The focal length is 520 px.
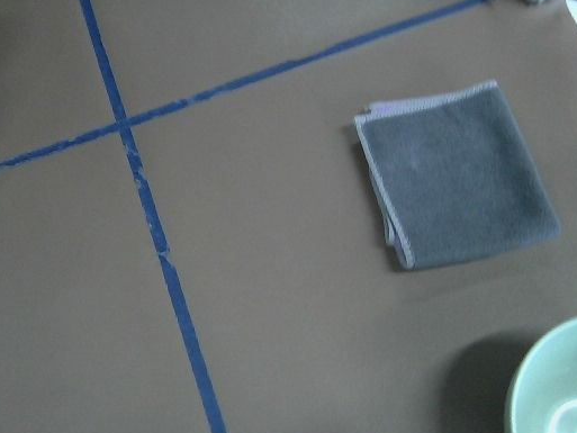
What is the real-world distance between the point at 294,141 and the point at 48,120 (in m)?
0.214

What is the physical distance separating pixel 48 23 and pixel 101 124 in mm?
136

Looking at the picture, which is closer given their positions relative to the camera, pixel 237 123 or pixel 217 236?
pixel 217 236

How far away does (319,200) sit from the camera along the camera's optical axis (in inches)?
16.01

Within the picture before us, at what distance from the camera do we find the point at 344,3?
489mm

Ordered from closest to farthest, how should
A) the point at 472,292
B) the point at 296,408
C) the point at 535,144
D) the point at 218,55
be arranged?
the point at 296,408
the point at 472,292
the point at 535,144
the point at 218,55

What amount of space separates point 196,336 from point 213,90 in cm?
21.4

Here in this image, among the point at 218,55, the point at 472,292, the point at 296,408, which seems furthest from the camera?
the point at 218,55

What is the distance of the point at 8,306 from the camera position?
1.237 feet

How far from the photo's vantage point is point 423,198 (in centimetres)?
38.9

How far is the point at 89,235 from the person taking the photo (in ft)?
1.310

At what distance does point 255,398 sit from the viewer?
0.347m

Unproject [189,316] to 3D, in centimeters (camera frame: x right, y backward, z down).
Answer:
(-7.1, -37.1, 7.2)

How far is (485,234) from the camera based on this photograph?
0.373m

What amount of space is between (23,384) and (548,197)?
40.5 centimetres

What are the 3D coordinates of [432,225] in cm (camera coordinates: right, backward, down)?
(10.3, -37.8, 0.7)

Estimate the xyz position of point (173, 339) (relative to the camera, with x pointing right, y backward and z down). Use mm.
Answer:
(-82, -364, 87)

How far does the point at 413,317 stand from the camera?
0.366m

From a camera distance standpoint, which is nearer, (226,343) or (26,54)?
(226,343)

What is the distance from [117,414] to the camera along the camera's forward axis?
0.344 m

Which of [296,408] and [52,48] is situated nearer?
[296,408]

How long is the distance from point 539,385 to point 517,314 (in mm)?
54

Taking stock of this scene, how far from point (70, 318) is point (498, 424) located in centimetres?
30.2
